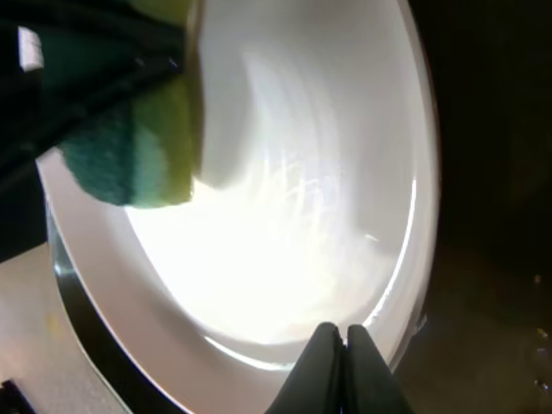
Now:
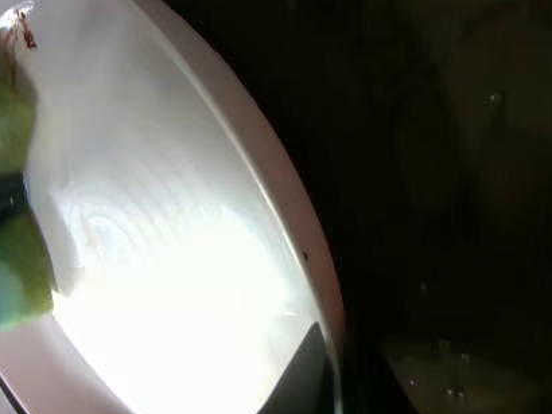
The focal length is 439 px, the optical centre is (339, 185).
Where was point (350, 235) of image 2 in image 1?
[479, 217]
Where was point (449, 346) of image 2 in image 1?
[549, 335]
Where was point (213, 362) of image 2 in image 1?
[293, 308]
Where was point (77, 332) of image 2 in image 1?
[156, 255]
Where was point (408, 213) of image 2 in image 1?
[546, 207]
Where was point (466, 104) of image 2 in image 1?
out of view
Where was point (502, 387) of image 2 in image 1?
out of view
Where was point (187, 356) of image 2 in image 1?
[267, 298]
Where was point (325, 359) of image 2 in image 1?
on the gripper
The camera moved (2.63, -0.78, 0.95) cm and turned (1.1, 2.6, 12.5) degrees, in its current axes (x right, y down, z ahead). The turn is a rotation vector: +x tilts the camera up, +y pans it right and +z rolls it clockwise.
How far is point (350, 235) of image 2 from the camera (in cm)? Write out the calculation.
In image 1: (479, 217)
Lens distortion: small
With the camera's turn undone = (479, 217) rotated by (-1.1, -2.6, -12.5) degrees = (462, 196)
Disparity in x = 462 - 350 = 112 px
Pixels from centre = 462 - 339 = 123 px
Depth = (focal length · move right - pixels from centre · move ahead) / disparity = (439 · 2.63 - 123 · 0.95) / 112 = (1154.57 - 116.85) / 112 = 1037.72 / 112 = 9.3 cm
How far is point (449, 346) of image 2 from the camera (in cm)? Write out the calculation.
In image 1: (549, 335)
Lens distortion: small
With the camera's turn undone = (549, 335) rotated by (-1.1, -2.6, -12.5) degrees = (554, 295)
Disparity in x = 554 - 449 = 105 px
Pixels from centre = 554 - 339 = 215 px
Depth = (focal length · move right - pixels from centre · move ahead) / disparity = (439 · 2.63 - 215 · 0.95) / 105 = (1154.57 - 204.25) / 105 = 950.32 / 105 = 9.1 cm
